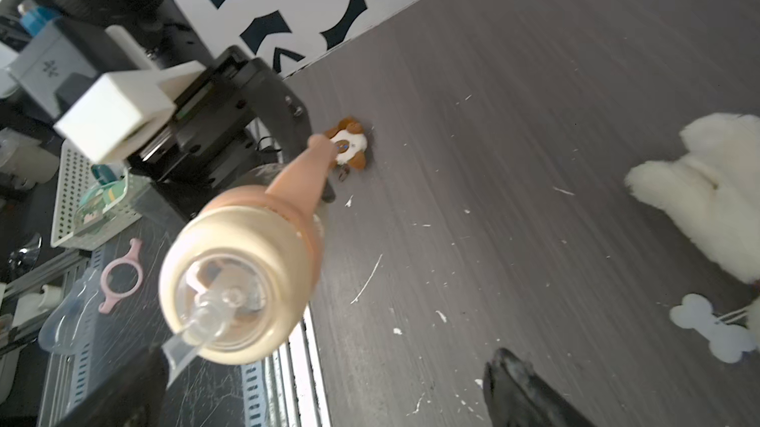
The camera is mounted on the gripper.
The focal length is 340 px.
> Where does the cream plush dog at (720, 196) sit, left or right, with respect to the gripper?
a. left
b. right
b.
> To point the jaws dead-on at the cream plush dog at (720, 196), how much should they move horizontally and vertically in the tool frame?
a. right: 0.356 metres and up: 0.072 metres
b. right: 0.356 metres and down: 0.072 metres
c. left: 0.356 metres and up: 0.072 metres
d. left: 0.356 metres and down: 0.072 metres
b.
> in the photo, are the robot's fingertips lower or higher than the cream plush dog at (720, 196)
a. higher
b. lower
b.
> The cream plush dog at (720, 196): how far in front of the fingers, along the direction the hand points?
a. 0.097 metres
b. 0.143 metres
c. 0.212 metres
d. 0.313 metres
c.
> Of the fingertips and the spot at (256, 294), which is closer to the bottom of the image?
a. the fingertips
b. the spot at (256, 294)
a.
